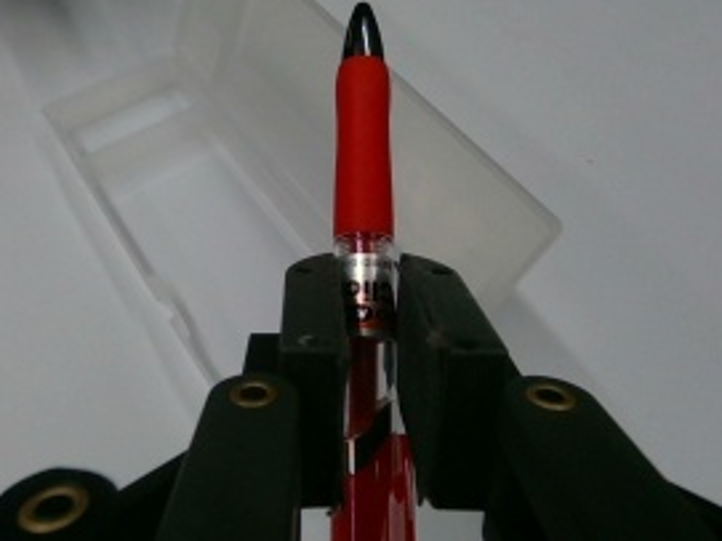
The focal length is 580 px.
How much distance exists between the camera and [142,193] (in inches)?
10.53

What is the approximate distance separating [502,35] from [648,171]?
116mm

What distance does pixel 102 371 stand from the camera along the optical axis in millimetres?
222

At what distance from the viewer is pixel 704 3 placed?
0.37 meters

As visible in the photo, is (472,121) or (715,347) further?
(472,121)

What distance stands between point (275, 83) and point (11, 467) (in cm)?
18.5

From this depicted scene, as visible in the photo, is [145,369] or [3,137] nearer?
[145,369]

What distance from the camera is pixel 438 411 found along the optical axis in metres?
0.07

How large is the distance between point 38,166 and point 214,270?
0.364 feet

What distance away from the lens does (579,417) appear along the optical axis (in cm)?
6.4

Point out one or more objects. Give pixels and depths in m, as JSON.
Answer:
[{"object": "case", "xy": [185, 190], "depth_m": 0.270}, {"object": "red pen", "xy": [361, 150], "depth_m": 0.096}]

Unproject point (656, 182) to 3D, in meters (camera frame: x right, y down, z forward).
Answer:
(0.142, -0.043, 0.293)

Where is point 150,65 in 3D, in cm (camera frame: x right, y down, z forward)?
(-11.8, -11.5, 31.2)

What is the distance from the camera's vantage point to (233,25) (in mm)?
256

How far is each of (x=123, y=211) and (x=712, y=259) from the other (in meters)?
0.27

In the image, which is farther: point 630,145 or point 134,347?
point 630,145

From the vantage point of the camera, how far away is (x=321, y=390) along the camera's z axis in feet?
0.23

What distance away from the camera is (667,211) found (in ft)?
0.93
